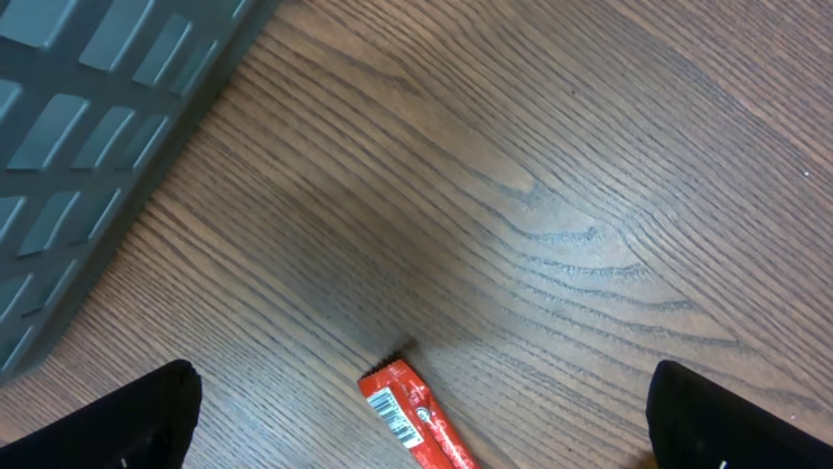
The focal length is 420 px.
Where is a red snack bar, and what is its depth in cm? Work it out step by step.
Pixel: (395, 390)
Edges: (400, 439), (439, 406)
Size in the image = √((439 − 400)² + (439 − 406)²) = 51 px
Real size ≈ 2.7 cm
Depth = focal length × real size / size in the image = 420 × 2.7 / 51 = 22.2 cm
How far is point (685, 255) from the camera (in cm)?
21.2
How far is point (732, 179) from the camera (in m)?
0.208
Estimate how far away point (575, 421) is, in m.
0.222
